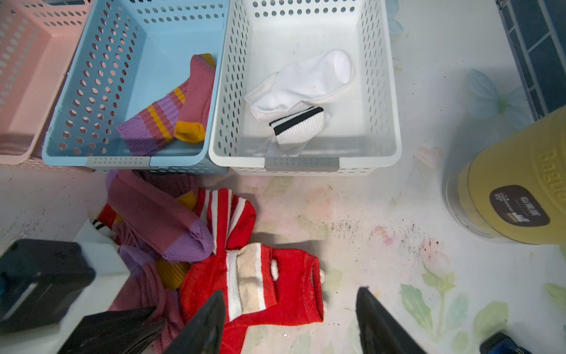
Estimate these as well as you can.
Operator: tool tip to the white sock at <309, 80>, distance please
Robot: 316 mm
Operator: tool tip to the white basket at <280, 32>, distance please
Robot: 409 mm
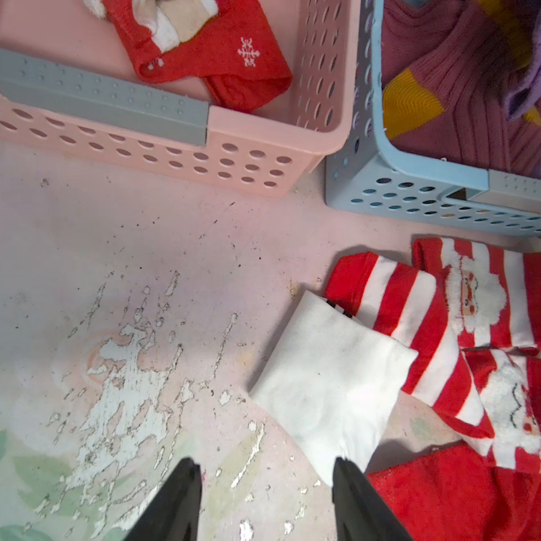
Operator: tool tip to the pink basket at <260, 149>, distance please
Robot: 121 mm
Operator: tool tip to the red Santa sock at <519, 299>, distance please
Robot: 256 mm
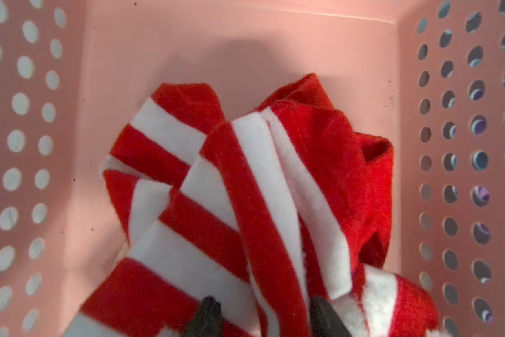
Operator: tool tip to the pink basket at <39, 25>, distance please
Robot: 144 mm
